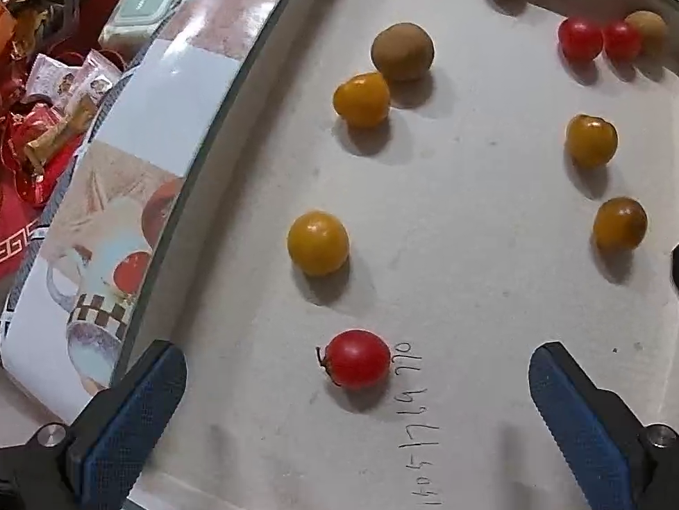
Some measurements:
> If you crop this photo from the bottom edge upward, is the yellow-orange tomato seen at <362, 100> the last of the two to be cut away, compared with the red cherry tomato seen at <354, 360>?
yes
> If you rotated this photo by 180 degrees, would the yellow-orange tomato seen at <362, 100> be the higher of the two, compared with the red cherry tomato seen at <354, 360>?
no
